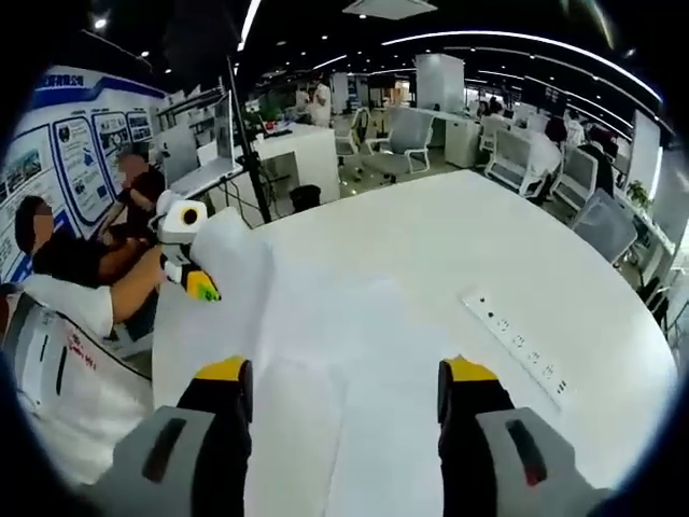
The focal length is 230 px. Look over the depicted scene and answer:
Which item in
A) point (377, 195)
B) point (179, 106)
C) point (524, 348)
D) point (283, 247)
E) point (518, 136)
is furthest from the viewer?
point (179, 106)

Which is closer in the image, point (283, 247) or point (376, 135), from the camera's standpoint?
point (283, 247)

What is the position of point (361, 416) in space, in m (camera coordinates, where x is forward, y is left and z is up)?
(0.235, -0.020, -0.193)

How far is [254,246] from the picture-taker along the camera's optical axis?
21.2 centimetres

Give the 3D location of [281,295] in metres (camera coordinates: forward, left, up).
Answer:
(0.397, 0.115, -0.061)

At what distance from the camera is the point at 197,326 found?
0.350 m

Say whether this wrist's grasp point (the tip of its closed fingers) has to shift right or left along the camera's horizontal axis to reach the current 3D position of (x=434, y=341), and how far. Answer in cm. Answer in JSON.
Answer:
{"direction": "right", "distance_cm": 12.1}

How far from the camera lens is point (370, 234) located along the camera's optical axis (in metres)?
0.516

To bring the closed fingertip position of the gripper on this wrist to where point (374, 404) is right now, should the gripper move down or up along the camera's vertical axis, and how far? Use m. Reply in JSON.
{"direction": "down", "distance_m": 0.126}

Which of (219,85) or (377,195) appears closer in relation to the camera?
(377,195)

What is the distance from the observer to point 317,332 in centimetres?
33.7

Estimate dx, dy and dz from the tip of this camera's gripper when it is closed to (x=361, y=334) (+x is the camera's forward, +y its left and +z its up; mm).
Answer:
(200, -13, -54)

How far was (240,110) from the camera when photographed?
59.9 cm

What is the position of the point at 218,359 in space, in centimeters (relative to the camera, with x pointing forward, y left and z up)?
(30.2, 20.6, -15.8)

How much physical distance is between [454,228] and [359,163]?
1933 mm

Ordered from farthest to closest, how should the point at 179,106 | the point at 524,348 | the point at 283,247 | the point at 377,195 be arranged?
1. the point at 179,106
2. the point at 377,195
3. the point at 283,247
4. the point at 524,348

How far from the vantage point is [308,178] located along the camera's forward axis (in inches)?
76.57

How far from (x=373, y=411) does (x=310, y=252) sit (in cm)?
34.0

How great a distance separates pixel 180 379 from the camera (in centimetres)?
26.6

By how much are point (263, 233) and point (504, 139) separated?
2165 mm

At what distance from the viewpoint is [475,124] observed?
2.399 metres

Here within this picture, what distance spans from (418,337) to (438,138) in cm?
374.8

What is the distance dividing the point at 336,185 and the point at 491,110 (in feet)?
9.225

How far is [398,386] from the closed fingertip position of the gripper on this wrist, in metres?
0.182

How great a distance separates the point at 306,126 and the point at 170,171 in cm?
293.4

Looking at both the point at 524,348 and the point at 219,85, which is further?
the point at 219,85

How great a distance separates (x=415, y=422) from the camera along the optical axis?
220 millimetres
